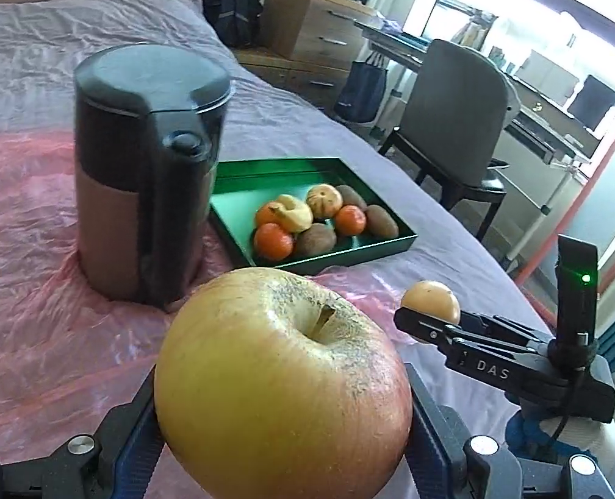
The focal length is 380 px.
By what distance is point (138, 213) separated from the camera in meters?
0.283

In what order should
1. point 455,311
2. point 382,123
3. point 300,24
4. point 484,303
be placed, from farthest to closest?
1. point 382,123
2. point 300,24
3. point 484,303
4. point 455,311

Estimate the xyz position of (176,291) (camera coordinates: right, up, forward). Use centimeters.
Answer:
(-10.3, -3.3, 28.2)

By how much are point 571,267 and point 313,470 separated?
0.646 feet

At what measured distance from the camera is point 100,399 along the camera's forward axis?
0.260 metres

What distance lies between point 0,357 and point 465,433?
1.190ft

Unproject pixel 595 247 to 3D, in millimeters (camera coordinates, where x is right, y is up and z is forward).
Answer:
(172, 4, 174)

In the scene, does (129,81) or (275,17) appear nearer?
(129,81)

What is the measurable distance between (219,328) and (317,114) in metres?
0.952

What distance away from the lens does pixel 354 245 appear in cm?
54.0

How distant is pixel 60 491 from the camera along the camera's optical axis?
49 millimetres

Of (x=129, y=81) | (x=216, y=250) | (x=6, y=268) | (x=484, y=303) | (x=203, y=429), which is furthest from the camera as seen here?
(x=484, y=303)

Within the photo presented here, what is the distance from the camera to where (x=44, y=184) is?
0.401m

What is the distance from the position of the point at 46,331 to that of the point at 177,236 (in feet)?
0.612

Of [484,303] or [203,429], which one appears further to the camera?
[484,303]

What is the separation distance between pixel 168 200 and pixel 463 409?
0.384 meters

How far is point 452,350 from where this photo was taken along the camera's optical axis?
21.3 cm

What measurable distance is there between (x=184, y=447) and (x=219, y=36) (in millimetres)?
1883

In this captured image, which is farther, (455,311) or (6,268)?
(6,268)

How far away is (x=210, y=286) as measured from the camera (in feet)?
0.294

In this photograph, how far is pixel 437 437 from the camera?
0.249 ft

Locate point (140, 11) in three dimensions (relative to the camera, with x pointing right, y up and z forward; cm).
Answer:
(-61.0, 92.5, 111.8)

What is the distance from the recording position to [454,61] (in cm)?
109.1
